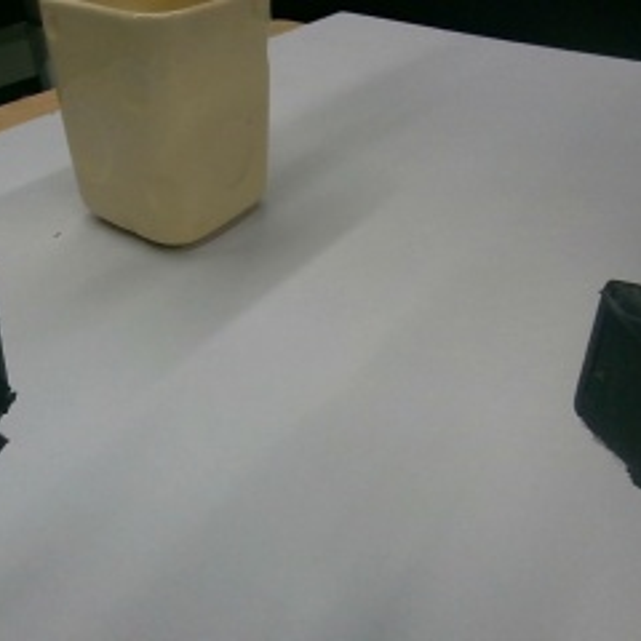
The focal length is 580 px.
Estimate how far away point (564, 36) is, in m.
0.583
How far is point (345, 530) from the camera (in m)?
0.173
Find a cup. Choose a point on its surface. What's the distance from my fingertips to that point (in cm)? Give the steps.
Where the fingertips would meet: at (303, 353), depth ≈ 11.2 cm
Cup: at (161, 113), depth ≈ 23.7 cm
Ahead = object depth - fingertip depth = 23.7 - 11.2 = 12.5 cm
Right of the fingertips ≈ -4.6 cm
Down from the fingertips ≈ -9.1 cm
Straight-line distance = √(ahead² + right² + down²) = √(12.5² + (-4.6)² + (-9.1)²) = 16.1 cm
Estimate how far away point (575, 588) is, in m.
0.159
